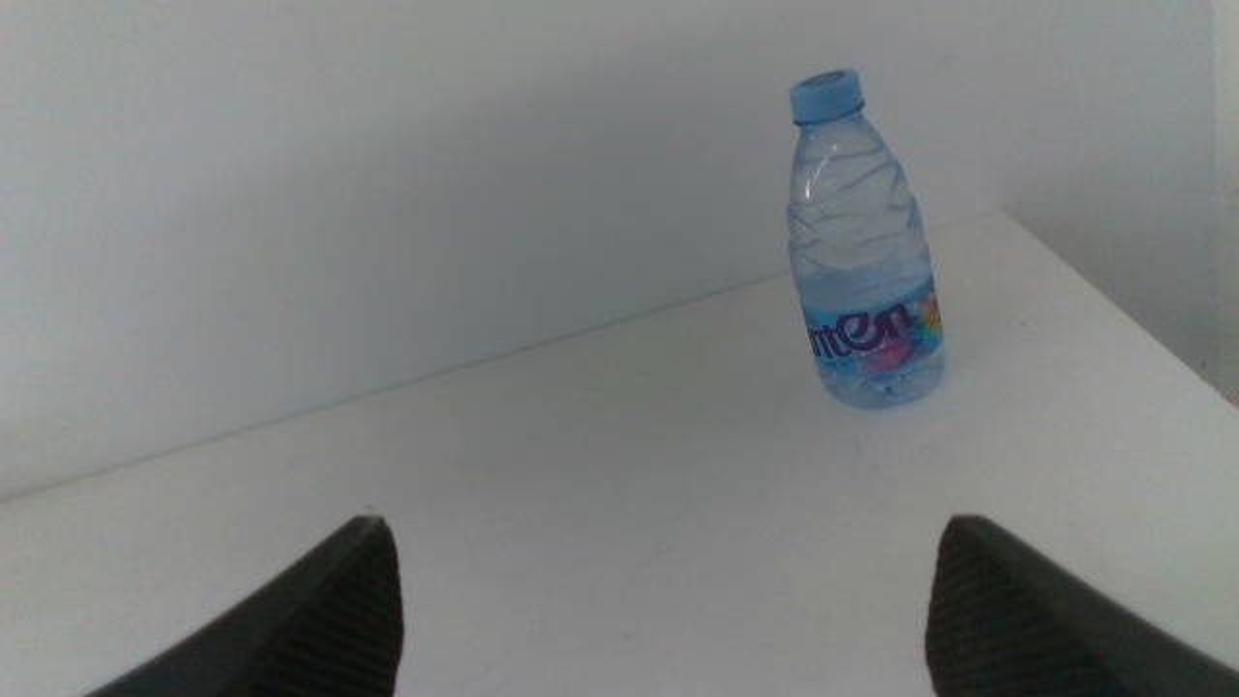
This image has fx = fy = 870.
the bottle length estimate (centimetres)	16.2
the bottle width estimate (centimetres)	6.0
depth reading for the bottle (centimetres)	40.5
